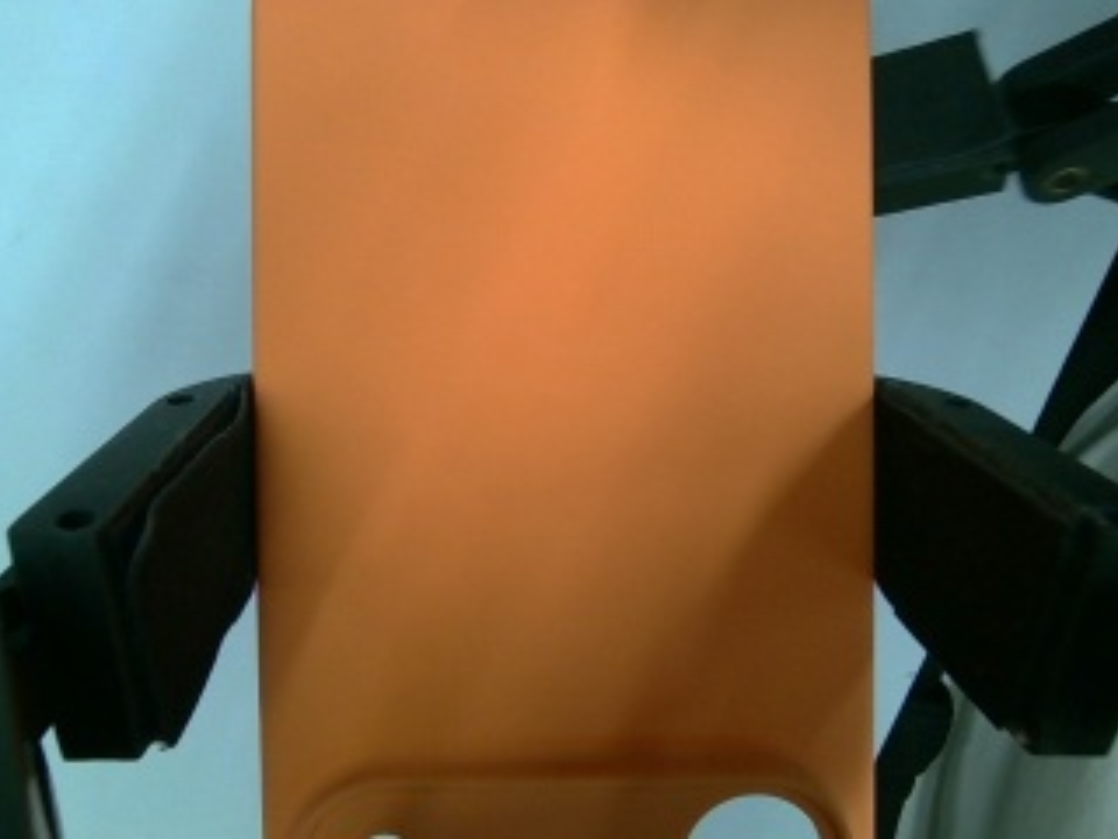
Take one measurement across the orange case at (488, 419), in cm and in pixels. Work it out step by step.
True size: about 6.8 cm
Endpoints: (263, 419), (868, 419)
Size in pixels = 868 - 263 = 605 px
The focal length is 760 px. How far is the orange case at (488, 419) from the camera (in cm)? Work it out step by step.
Depth = focal length * true size / size in pixels = 760 * 6.8 / 605 = 8.5 cm
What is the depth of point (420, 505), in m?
0.084
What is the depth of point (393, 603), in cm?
8.4
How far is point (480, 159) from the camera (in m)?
0.083
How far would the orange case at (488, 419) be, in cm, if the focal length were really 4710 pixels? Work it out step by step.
Depth = focal length * true size / size in pixels = 4710 * 6.8 / 605 = 52.9 cm
